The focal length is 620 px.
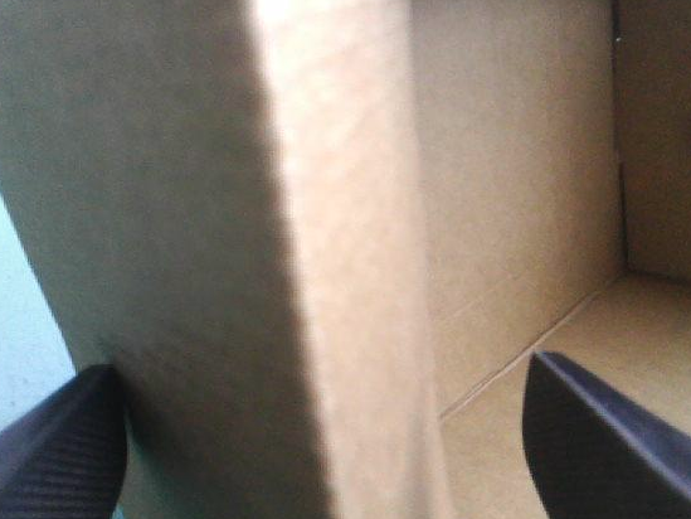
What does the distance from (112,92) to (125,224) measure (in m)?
0.02

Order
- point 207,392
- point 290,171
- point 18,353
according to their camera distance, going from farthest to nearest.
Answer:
point 18,353 → point 207,392 → point 290,171

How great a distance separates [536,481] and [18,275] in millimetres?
352

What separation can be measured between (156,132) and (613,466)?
77 mm

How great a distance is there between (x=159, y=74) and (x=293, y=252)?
0.085 feet

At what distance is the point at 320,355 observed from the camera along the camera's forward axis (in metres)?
0.08

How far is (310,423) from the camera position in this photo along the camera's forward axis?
0.260 ft

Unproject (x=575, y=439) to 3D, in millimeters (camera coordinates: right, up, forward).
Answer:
(36, -28, 101)

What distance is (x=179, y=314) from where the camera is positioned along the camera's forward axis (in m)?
0.09

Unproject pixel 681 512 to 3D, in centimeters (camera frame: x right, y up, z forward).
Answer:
(3.8, -2.9, 7.5)

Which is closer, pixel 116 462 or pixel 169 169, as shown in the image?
pixel 169 169

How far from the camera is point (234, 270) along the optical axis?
0.250ft

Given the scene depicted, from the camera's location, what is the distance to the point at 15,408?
337mm

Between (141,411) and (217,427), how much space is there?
26mm

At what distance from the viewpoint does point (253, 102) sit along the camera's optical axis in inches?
2.53

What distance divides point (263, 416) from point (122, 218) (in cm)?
3.5

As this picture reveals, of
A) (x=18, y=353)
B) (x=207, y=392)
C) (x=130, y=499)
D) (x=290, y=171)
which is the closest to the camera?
(x=290, y=171)

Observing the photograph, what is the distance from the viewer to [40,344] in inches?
14.23

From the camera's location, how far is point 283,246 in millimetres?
70

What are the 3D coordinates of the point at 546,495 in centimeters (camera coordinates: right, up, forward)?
(3.5, -4.1, 11.3)

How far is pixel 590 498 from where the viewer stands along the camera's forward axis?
0.10 metres

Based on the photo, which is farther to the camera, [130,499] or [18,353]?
[18,353]

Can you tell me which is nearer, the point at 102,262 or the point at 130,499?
the point at 102,262
